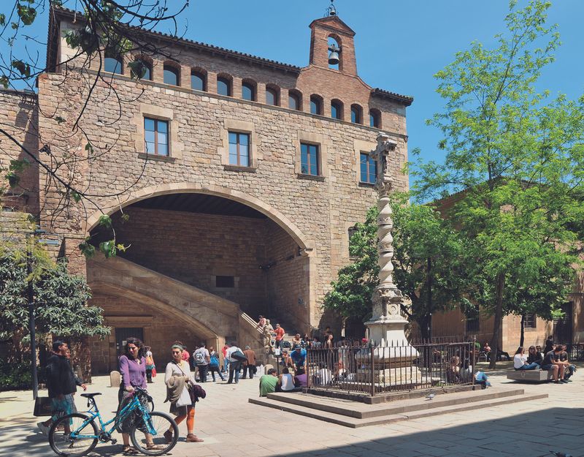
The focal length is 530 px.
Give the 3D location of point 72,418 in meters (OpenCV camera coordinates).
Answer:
(-3.06, 2.64, 7.40)

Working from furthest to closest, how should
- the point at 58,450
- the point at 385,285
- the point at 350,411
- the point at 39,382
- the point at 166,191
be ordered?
the point at 166,191 > the point at 39,382 > the point at 385,285 > the point at 350,411 > the point at 58,450

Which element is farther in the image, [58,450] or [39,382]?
[39,382]

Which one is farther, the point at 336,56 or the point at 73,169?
the point at 336,56

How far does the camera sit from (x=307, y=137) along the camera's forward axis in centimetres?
2588

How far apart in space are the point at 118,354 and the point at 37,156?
10.2 m

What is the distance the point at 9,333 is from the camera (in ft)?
55.9

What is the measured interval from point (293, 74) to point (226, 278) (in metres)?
11.1

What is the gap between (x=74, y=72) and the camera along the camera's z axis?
66.4ft

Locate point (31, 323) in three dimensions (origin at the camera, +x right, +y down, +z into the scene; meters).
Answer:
(-6.52, 2.37, 13.28)

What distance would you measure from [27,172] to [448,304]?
57.6ft

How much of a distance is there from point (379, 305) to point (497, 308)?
9.57 metres

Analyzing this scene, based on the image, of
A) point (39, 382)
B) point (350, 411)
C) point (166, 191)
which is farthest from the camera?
point (166, 191)

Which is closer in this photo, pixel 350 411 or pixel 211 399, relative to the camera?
pixel 350 411

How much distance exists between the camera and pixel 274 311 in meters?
28.4

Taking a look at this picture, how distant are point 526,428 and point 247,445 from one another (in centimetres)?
445

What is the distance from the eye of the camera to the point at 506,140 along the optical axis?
18844 millimetres

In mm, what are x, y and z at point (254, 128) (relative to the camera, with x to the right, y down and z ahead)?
(-1730, -4603, 24453)

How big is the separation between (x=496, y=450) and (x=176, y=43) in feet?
66.6

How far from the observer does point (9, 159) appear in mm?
19719

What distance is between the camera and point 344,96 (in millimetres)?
27172

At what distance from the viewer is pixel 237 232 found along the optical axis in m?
29.2

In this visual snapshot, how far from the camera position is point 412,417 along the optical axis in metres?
9.41
